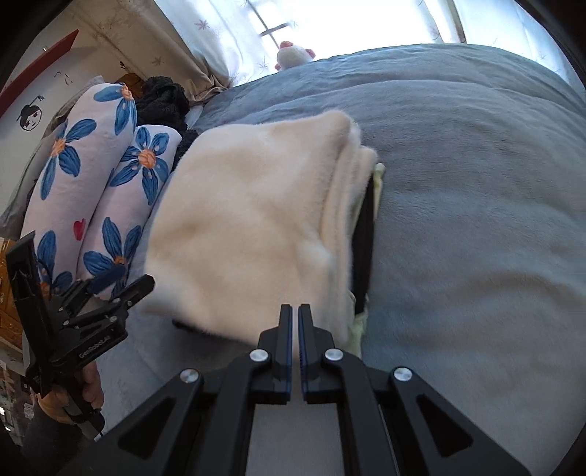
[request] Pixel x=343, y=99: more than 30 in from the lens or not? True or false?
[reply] false
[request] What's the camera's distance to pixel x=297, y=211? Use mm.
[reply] 191 mm
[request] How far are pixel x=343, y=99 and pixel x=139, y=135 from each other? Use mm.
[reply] 619 mm
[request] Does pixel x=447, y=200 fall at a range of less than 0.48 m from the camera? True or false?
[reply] true
